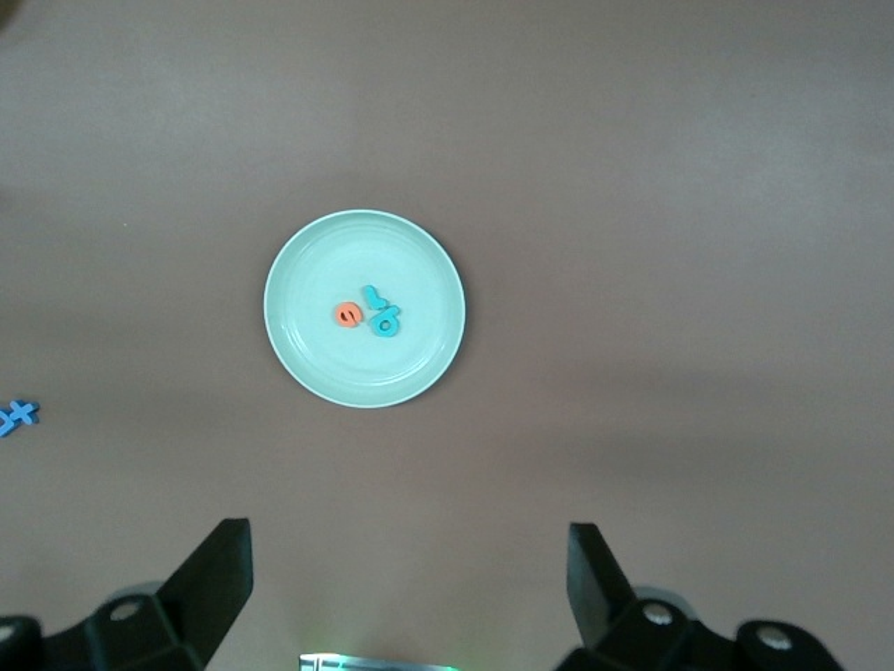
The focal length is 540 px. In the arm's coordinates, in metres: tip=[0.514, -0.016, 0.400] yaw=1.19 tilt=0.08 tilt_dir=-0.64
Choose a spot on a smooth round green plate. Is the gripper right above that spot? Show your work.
Smooth round green plate: at (301, 348)
Where the gripper would land: (443, 323)
Gap right in the picture ≈ -0.147 m
Gap up in the picture ≈ -0.024 m
Picture right, in the arm's axes = (cos(yaw), sin(yaw)) = (cos(1.19), sin(1.19)) = (0.372, 0.928)
Picture up, in the arm's axes = (-sin(yaw), cos(yaw)) = (-0.928, 0.372)
Move = gap right × picture right + gap up × picture up = -0.147 × (0.372, 0.928) + (-0.024) × (-0.928, 0.372) = (-0.032, -0.145) m
New position = tip + move = (0.514, -0.016) + (-0.032, -0.145) = (0.482, -0.161) m
Distance to move = √((-0.032)² + (-0.145)²) = 0.148 m
Lined up (within 0.02 m)? 0.148 ≥ 0.02, so no
